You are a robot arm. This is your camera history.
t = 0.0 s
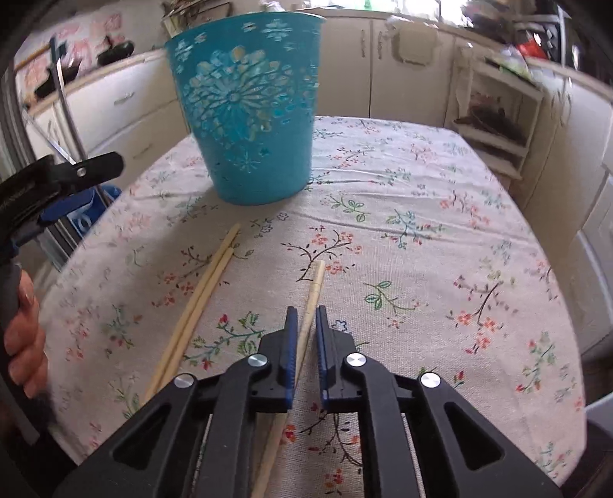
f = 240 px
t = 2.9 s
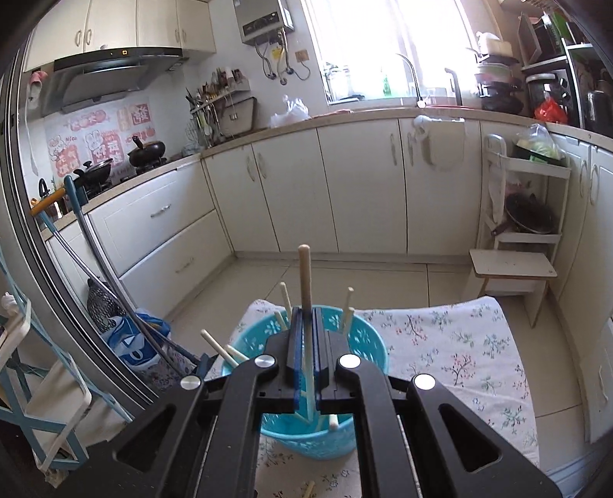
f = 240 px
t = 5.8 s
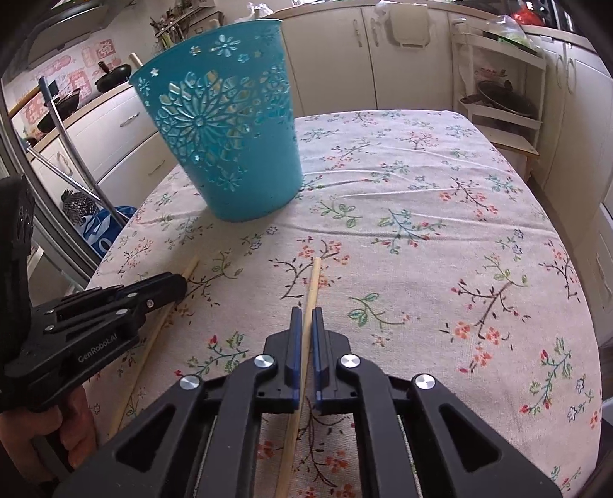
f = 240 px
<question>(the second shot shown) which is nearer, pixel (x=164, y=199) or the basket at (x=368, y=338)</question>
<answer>The basket at (x=368, y=338).</answer>
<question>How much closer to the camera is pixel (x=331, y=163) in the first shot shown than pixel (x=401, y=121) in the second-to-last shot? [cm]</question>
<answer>59.1 cm.</answer>
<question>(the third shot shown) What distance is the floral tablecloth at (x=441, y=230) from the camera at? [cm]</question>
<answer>15.2 cm.</answer>
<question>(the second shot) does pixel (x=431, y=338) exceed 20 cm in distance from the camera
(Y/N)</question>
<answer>Y.</answer>
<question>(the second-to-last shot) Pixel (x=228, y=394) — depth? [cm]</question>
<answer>5.9 cm.</answer>
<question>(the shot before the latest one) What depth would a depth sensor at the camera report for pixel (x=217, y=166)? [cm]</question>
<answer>129.8 cm.</answer>
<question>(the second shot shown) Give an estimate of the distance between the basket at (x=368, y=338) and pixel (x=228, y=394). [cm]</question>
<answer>15.3 cm.</answer>
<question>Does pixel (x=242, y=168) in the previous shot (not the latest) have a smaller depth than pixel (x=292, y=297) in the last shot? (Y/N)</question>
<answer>N.</answer>
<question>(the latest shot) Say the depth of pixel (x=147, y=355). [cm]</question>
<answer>13.3 cm.</answer>
